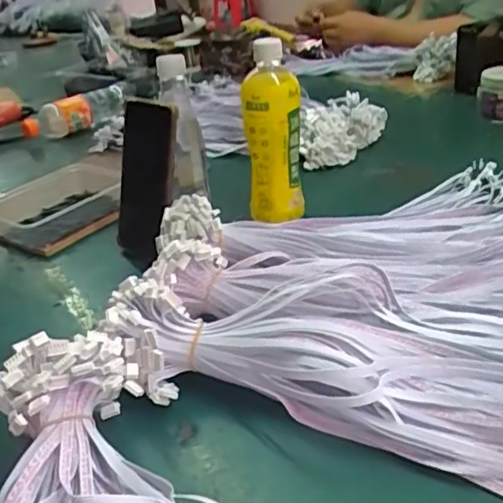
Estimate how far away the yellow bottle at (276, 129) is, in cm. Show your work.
Endpoints: (269, 36), (275, 222)
Physical size ~ 21.0 cm
Size in pixels = sqrt((275 - 269)**2 + (222 - 36)**2) = 186 px
Focal length ~ 590 px
Depth = focal length * physical size / size in pixels = 590 * 21.0 / 186 = 66.6 cm
